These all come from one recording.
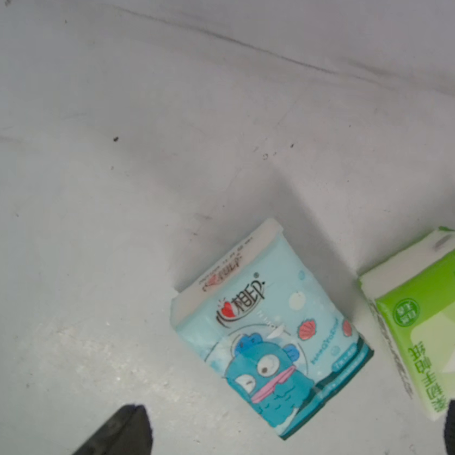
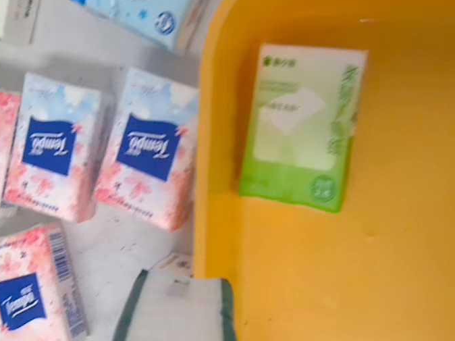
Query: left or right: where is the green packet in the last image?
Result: right
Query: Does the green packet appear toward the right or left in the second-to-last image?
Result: right
